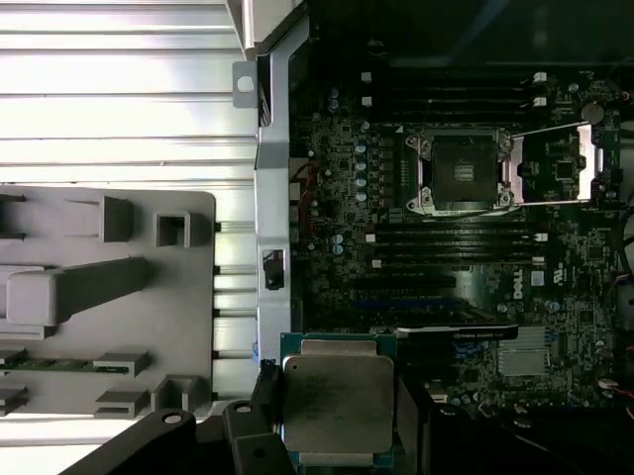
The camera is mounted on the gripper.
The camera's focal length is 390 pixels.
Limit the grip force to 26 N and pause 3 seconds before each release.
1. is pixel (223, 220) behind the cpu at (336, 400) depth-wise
yep
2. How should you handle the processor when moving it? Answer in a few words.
Gently, by its edges
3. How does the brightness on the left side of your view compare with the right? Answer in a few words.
Left is much brighter
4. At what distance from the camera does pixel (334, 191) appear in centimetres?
34.2 cm, roughly.
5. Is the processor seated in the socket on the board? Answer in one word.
No
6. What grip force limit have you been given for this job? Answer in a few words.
26 N
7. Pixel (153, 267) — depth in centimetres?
Its depth is about 35.6 cm.
